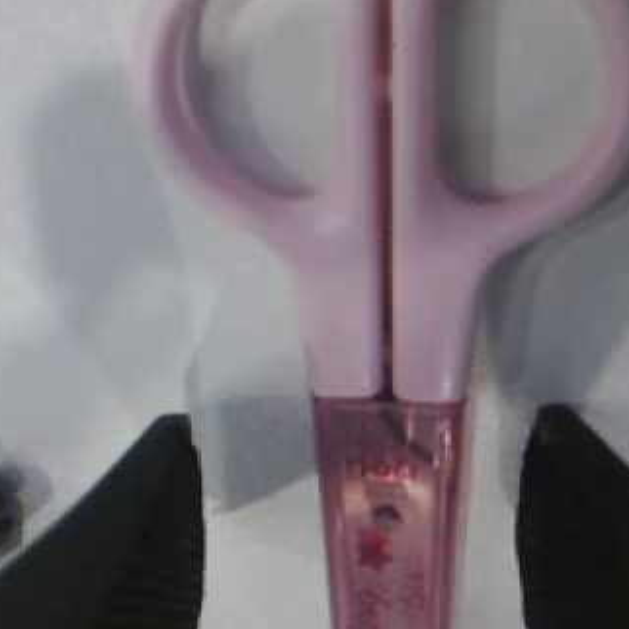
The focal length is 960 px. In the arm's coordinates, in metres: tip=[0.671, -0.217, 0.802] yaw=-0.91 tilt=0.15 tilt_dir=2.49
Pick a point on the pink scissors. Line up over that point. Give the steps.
Pink scissors: pixel (391, 252)
Going straight down, the gripper lands at: (355, 437)
Error right in the image ≈ 0.004 m
Error up in the image ≈ 0.026 m
Image right, in the arm's axes = (cos(yaw), sin(yaw)) = (cos(-0.91), sin(-0.91)) = (0.614, -0.790)
Image up, in the arm's axes = (-sin(yaw), cos(yaw)) = (0.790, 0.614)
Move = error right × image right + error up × image up = 0.004 × (0.614, -0.790) + 0.026 × (0.790, 0.614) = (0.023, 0.013) m
New position = tip + move = (0.671, -0.217) + (0.023, 0.013) = (0.694, -0.204) m
Length of the move = √(0.023² + 0.013²) = 0.026 m
Lined up before the move (within 0.02 m)? 0.026 ≥ 0.02, so no
